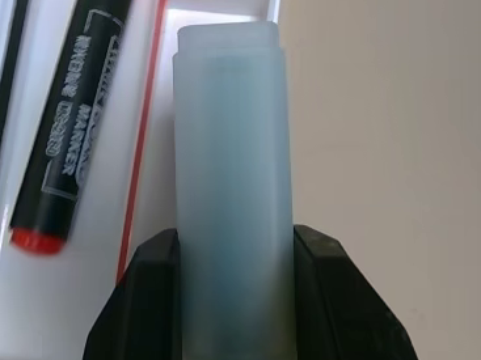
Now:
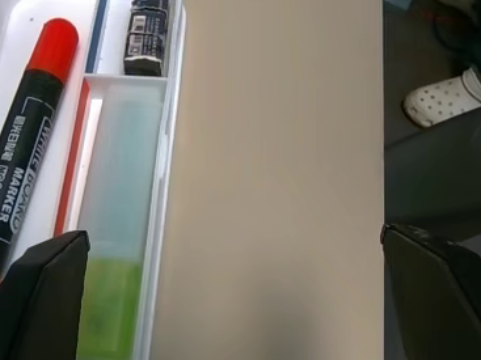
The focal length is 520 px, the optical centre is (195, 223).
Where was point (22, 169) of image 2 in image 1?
[88, 106]
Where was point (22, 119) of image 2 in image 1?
[86, 41]
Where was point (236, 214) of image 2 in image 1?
[345, 167]
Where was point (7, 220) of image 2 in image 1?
[72, 172]
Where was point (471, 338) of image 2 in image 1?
on the gripper
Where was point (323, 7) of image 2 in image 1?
out of view
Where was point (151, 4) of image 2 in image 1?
out of view
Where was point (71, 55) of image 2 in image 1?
out of view
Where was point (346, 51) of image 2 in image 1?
out of view
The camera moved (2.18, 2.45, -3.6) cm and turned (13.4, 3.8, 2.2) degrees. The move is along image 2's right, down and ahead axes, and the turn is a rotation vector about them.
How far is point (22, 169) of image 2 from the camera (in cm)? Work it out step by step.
Match in image 1: (88, 106)
Lens distortion: small
With the camera's turn undone = (88, 106) rotated by (-13.4, -3.8, -2.2) degrees = (52, 233)
Parallax in y = 233 - 169 = 64 px
Pixels from centre = 233 - 223 = 10 px
Depth = (focal length * move down - pixels from centre * move ahead) / parallax = (520 * 2.45 - 10 * (-3.6)) / 64 = (1274 - (-36)) / 64 = 1310 / 64 = 20.5 cm
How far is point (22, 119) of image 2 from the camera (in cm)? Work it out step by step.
Match in image 1: (86, 41)
Lens distortion: small
With the camera's turn undone = (86, 41) rotated by (-13.4, -3.8, -2.2) degrees = (51, 172)
Parallax in y = 172 - 119 = 53 px
Pixels from centre = 172 - 223 = -51 px
Depth = (focal length * move down - pixels from centre * move ahead) / parallax = (520 * 2.45 - (-51) * (-3.6)) / 53 = (1274 - 183.6) / 53 = 1090.4 / 53 = 20.6 cm
